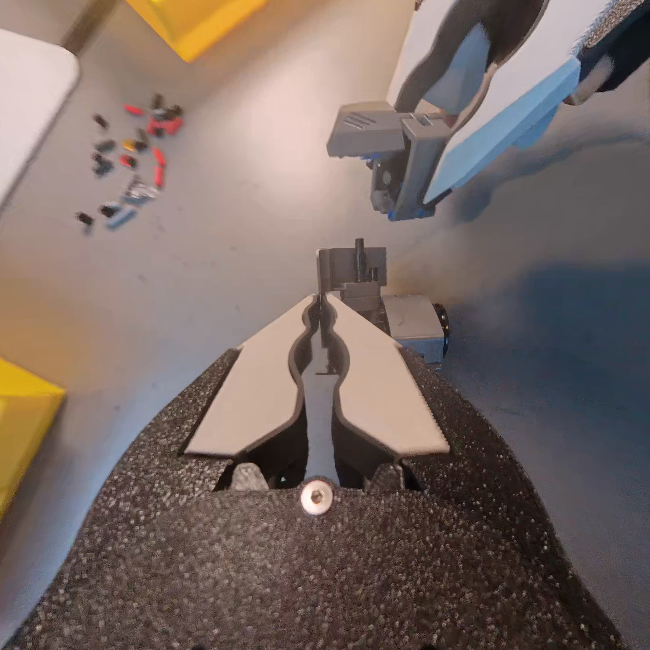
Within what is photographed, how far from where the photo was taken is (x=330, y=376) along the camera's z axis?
0.614ft

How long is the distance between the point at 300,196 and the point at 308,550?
0.217 metres

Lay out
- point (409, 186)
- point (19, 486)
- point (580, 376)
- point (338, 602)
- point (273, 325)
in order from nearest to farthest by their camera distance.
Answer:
point (338, 602)
point (273, 325)
point (409, 186)
point (580, 376)
point (19, 486)

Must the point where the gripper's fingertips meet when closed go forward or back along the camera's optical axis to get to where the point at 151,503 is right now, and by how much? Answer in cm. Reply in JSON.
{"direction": "back", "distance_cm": 9.8}

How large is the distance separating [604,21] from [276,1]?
28.1 centimetres

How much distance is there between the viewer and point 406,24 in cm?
22.8

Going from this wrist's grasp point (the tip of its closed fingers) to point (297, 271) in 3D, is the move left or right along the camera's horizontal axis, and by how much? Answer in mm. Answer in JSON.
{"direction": "left", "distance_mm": 20}

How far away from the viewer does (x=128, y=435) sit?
194mm

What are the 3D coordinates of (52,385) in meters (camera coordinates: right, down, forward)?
(-0.205, 0.045, 0.205)

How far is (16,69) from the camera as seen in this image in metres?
0.255

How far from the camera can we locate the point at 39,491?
0.193m

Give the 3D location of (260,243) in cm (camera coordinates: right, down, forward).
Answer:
(-4.9, -6.2, 20.9)

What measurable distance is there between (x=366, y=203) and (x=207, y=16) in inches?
7.51

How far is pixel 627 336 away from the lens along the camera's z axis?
0.172m

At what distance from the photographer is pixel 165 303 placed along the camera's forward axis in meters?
0.208

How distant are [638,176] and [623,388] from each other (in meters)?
0.147

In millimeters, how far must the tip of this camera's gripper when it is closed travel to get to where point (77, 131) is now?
284

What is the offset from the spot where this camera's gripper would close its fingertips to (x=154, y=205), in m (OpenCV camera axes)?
(-0.139, -0.083, 0.070)

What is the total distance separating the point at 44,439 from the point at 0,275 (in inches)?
5.62

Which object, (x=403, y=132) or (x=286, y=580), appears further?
(x=403, y=132)

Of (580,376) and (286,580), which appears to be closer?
(286,580)

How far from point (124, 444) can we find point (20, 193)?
0.778ft

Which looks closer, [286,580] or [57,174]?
[286,580]

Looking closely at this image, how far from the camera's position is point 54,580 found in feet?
0.161

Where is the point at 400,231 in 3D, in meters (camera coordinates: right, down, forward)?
(0.055, -0.068, 0.200)

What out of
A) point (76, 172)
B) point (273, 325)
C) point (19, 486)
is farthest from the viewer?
point (76, 172)

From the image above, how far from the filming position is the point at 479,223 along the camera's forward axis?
0.638 ft
